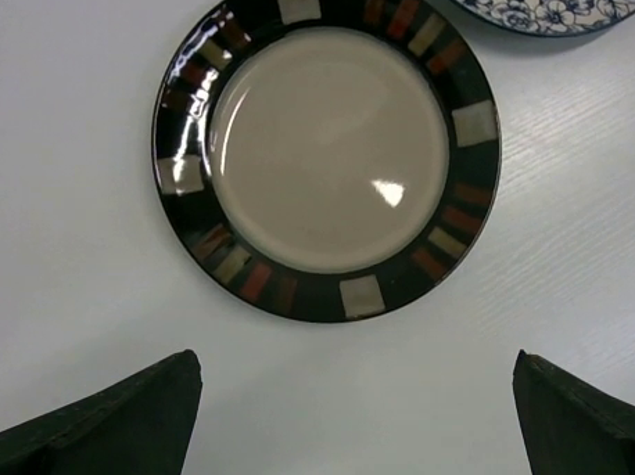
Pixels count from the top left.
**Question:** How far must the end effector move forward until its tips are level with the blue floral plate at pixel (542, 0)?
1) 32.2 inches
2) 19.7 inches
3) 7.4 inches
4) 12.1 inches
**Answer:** 4) 12.1 inches

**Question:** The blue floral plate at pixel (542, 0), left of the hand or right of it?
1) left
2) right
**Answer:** 2) right

